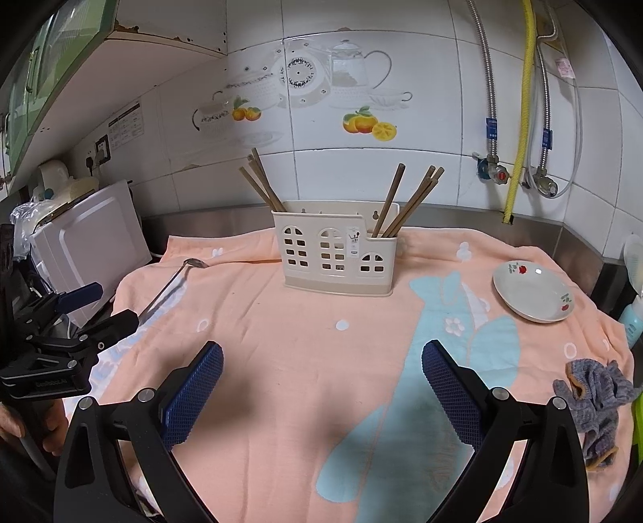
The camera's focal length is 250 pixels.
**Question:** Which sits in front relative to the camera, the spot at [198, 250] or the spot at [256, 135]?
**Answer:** the spot at [256, 135]

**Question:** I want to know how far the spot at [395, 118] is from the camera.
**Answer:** 37.3 centimeters

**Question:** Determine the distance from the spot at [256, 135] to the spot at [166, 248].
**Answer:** 41.0 centimeters

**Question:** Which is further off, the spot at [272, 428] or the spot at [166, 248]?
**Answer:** the spot at [166, 248]

